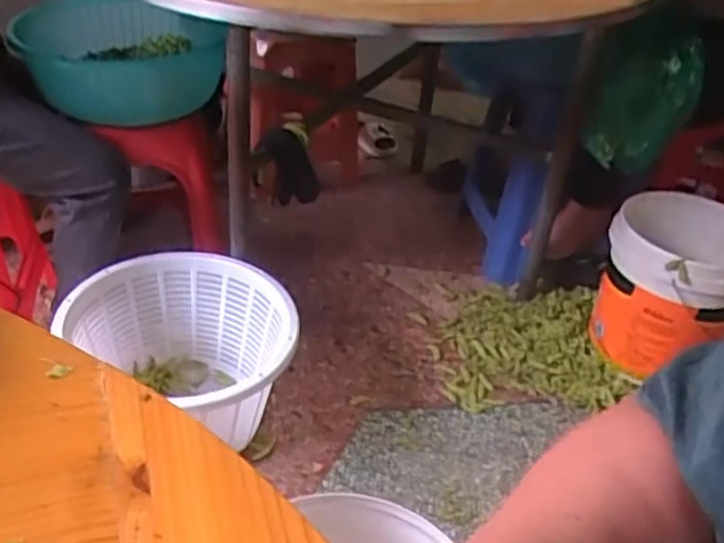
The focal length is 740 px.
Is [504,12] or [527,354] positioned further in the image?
[527,354]

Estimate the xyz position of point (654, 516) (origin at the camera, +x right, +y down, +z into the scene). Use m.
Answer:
(0.115, 0.096, 0.296)

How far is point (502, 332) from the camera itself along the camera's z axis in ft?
5.582

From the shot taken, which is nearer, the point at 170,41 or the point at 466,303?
the point at 170,41

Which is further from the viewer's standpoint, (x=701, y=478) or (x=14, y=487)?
(x=14, y=487)

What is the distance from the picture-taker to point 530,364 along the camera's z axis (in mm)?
1617

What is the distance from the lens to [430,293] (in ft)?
5.992

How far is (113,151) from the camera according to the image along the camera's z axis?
134.4 cm

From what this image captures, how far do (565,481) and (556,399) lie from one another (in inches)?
51.17

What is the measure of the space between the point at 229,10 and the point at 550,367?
3.298 ft

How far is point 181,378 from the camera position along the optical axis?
144.4 centimetres

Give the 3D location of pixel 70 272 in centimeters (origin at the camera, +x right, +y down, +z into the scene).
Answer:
(-56.5, 0.1, 140.5)

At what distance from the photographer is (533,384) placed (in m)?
1.572

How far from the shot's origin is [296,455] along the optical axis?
133.0cm

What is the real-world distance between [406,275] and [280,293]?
62.9 cm

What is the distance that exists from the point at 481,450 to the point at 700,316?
52.1cm

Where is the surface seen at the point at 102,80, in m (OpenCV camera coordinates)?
(-0.465, -0.342, 1.302)

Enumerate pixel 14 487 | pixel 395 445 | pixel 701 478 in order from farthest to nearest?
pixel 395 445, pixel 14 487, pixel 701 478

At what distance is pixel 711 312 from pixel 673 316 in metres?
0.074

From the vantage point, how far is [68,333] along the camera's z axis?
1.277 metres

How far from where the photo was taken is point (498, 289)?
1.870 m

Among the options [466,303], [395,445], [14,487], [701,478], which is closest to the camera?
[701,478]

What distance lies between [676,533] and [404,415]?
1.161 meters
